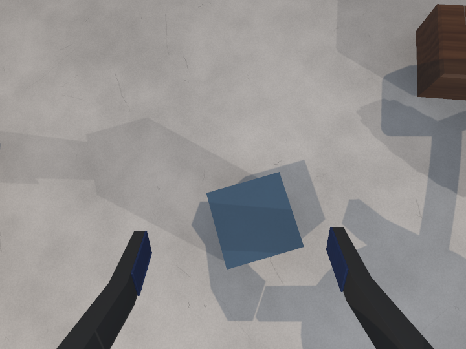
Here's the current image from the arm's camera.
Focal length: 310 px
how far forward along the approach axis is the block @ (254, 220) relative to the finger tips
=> about 0.008 m
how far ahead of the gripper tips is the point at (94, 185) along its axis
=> about 0.055 m
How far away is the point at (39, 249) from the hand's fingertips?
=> about 0.124 m
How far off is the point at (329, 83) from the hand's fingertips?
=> about 0.120 m
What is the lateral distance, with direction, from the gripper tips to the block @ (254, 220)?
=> 0.007 m to the right
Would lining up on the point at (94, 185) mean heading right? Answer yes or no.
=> no
